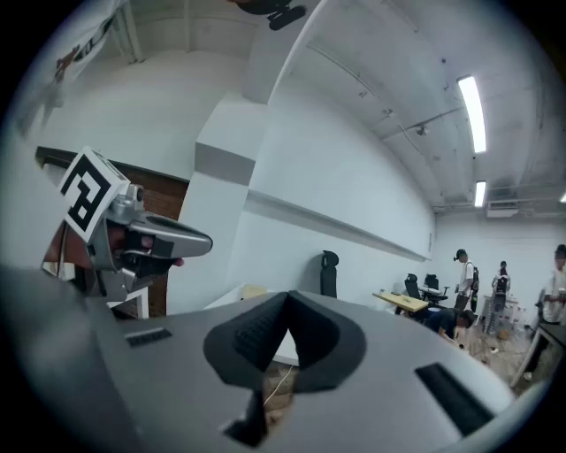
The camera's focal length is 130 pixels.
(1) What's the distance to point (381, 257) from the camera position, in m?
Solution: It's roughly 1.911 m from the lens.
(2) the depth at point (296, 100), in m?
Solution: 1.126 m or so.
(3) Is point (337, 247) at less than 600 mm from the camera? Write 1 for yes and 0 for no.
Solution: 0
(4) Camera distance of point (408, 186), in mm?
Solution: Roughly 2149 mm.
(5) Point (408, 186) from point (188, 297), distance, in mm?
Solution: Around 3716 mm, point to point.
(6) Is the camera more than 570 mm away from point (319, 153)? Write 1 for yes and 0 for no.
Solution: 1
